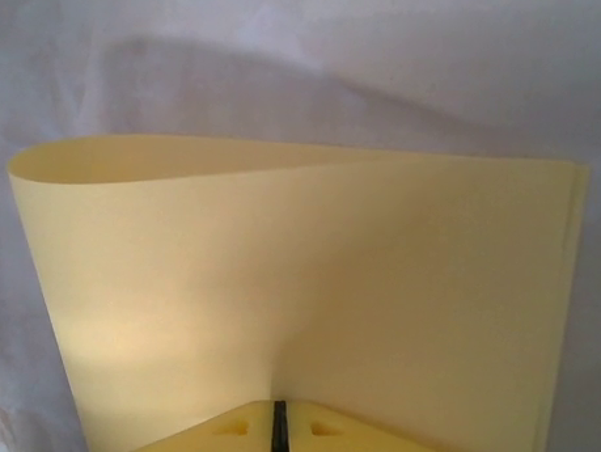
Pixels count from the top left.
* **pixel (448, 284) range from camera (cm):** 7.1
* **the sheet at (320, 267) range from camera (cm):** 8.1
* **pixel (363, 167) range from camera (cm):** 7.4
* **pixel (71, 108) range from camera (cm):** 11.9
